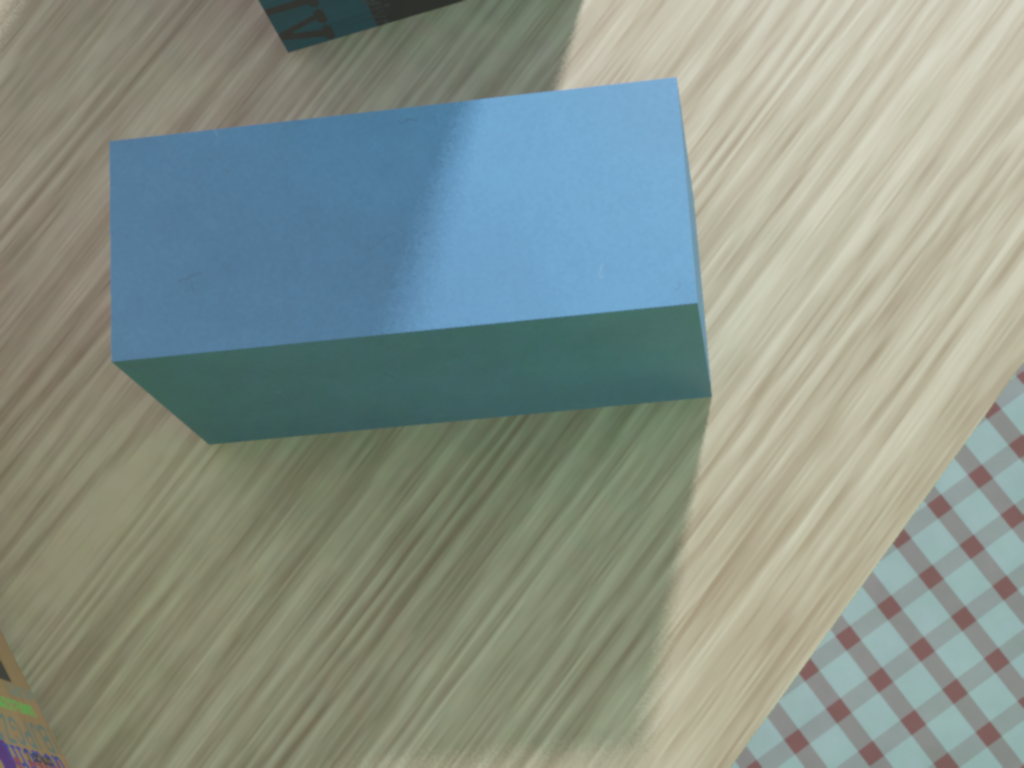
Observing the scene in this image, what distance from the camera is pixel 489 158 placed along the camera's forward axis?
0.32m

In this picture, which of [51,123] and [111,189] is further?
[51,123]

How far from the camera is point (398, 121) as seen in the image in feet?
1.07

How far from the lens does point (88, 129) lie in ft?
1.30

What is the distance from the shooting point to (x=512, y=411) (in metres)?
0.37

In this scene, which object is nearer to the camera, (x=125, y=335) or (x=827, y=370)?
(x=125, y=335)

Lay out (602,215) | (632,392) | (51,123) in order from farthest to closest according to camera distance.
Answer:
(51,123)
(632,392)
(602,215)

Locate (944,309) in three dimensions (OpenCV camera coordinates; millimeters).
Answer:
(77, -13, 363)

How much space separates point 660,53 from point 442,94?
4.2cm

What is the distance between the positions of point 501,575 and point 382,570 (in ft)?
0.07

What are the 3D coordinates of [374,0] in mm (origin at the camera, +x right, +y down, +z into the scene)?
(-26, -72, 382)

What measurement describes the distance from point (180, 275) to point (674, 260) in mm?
79

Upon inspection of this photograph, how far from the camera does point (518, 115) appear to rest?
323 mm

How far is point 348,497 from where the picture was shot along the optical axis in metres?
0.37

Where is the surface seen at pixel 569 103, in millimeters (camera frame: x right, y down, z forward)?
(9, -44, 323)

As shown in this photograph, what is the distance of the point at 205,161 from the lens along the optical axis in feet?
1.08

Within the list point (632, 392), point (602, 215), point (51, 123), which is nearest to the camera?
point (602, 215)

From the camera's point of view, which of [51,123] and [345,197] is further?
[51,123]

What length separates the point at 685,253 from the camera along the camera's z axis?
31.4cm

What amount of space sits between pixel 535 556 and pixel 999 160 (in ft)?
0.36

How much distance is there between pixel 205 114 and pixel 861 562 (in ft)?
0.50

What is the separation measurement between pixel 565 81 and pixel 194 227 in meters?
0.09

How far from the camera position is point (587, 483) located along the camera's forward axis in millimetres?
363
